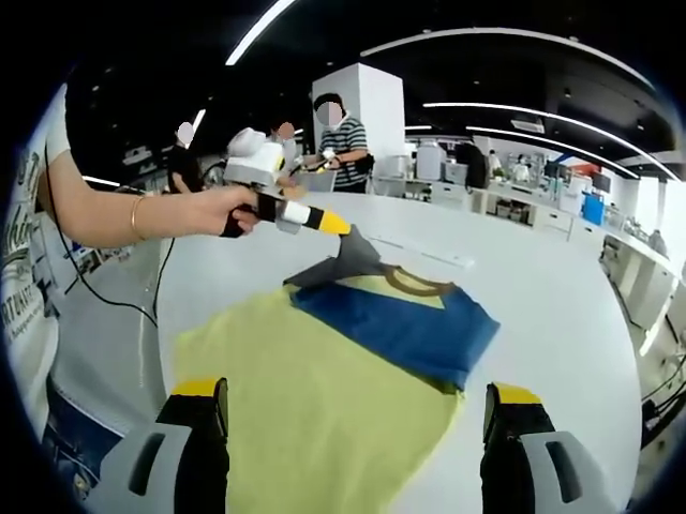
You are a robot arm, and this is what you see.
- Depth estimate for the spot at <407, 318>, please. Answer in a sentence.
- It's about 0.315 m away.
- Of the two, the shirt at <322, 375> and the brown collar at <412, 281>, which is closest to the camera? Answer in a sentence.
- It looks like the shirt is nearer.
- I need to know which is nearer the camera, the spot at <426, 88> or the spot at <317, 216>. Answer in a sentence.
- The spot at <317, 216> sits closer.
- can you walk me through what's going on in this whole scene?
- a yellow-green, blue and grey shirt is lying on a big white table, with two gripper jaws at the bottom of the view. a person on the left is holding a handheld device with a yellow tip over the table. behind them there are other people and long counters in a room with a black ceiling and strip lights.
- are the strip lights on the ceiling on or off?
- they're on
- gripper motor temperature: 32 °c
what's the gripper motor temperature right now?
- the gripper motor is at 32 °c.
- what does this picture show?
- it shows a colourful shirt on a white table, with someone holding a yellow-tipped device next to it in a large, busy room.
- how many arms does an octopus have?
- eight arms
